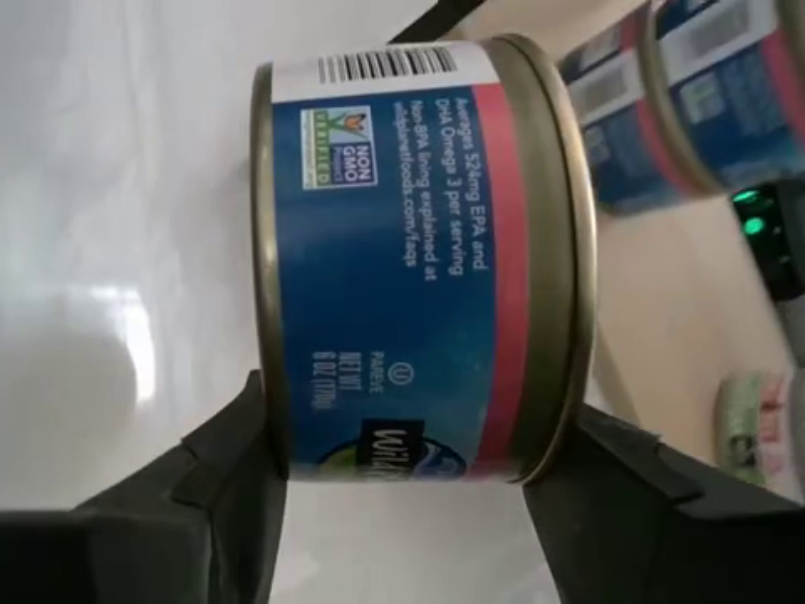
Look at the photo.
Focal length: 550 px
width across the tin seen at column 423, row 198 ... 4.4 centimetres
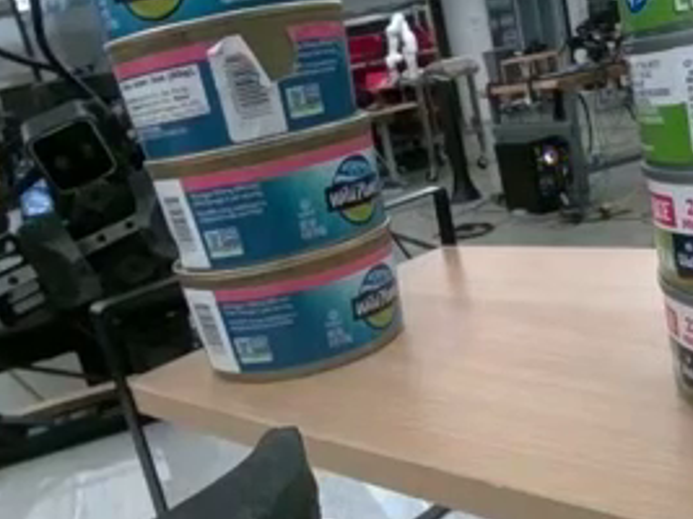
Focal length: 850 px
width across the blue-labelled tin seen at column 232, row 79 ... 4.0 centimetres
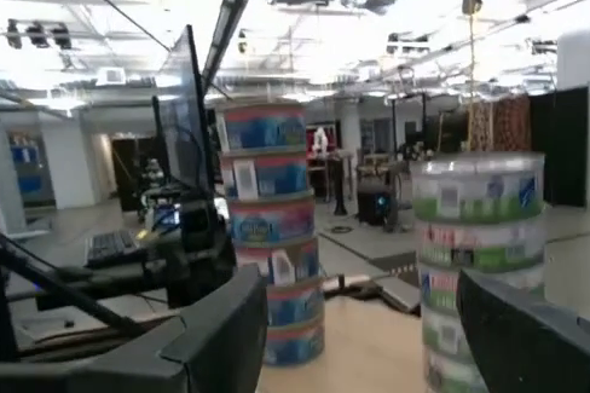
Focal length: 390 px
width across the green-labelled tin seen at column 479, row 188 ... 4.5 centimetres
